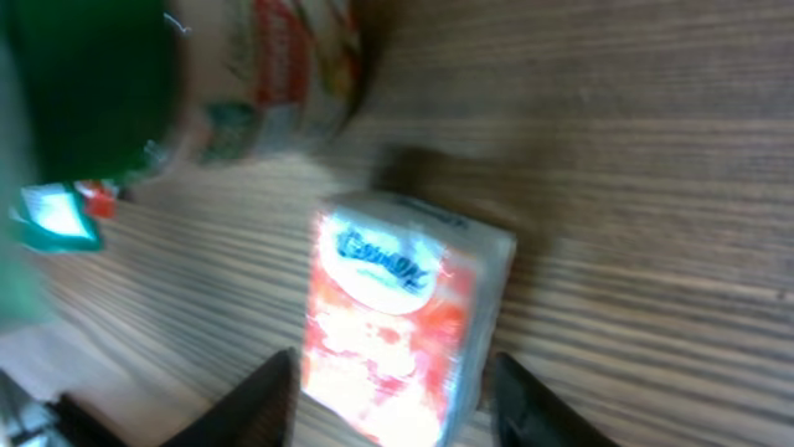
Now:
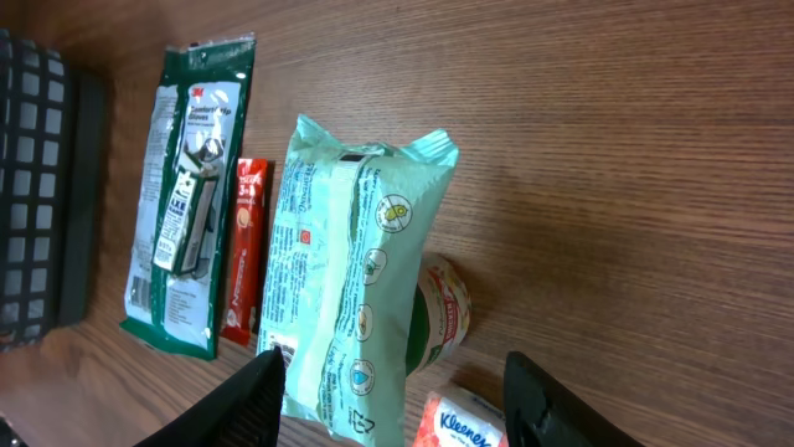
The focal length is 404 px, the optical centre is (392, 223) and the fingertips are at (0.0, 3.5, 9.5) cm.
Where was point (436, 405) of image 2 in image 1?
[323, 222]
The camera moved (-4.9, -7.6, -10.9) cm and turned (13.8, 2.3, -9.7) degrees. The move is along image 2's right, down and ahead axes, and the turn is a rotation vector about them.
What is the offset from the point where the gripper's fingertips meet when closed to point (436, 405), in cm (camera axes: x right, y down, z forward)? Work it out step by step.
In image 1: (323, 222)
Lens distortion: small
With the camera's turn undone = (323, 222) rotated by (-13.8, -2.3, 9.7) degrees = (297, 307)
Disparity in x = 297 − 436 = -139 px
Pixels from centre = 297 − 392 = -95 px
Depth = (focal length × move right − pixels from centre × move ahead) / disparity = (404 × (-4.9) − (-95) × (-10.9)) / (-139) = (-1979.6 − 1035.5) / (-139) = -3015.1 / (-139) = 21.7 cm
Right of the camera = (x − centre x) × depth / focal length = (436 − 392) × 21.7 / 404 = 2.4 cm
Down from the camera = (y − centre y) × depth / focal length = (405 − 223) × 21.7 / 404 = 9.8 cm
Offset = (right, down, depth) − fingertips = (2.4, 9.8, 21.7) − (0.0, 3.5, 9.5) = (2.4, 6.3, 12.2) cm
Between the fingers? no
